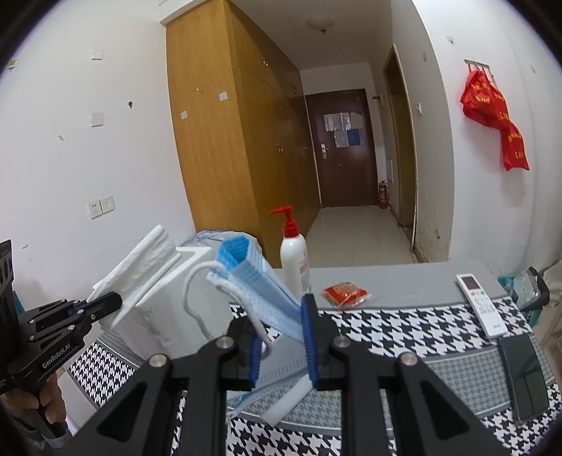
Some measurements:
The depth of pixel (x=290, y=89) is 102 inches.
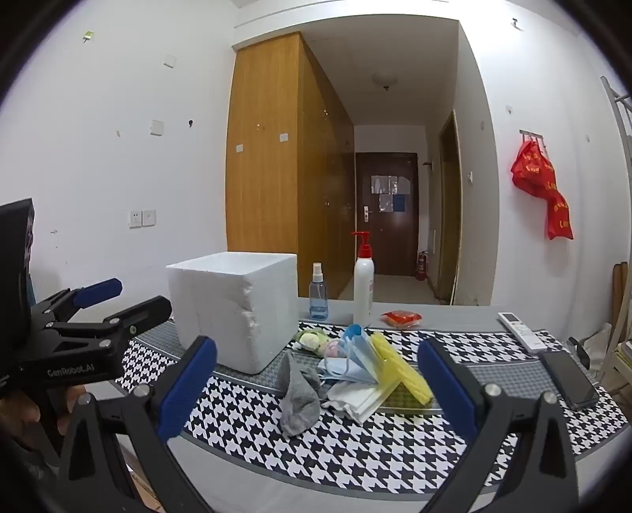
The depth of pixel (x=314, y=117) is 68 inches.
